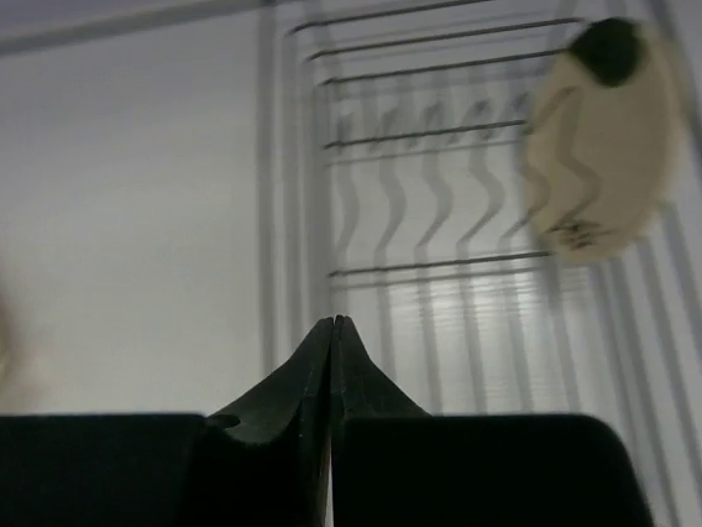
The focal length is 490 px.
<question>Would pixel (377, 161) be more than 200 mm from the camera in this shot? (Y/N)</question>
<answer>Y</answer>
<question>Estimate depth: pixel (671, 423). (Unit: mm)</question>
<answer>Maybe 324 mm.</answer>
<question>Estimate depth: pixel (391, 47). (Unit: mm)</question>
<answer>It's about 444 mm away.</answer>
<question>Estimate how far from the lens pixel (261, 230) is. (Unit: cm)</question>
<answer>I'd say 40.7 cm.</answer>
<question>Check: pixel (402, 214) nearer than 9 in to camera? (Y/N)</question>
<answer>N</answer>
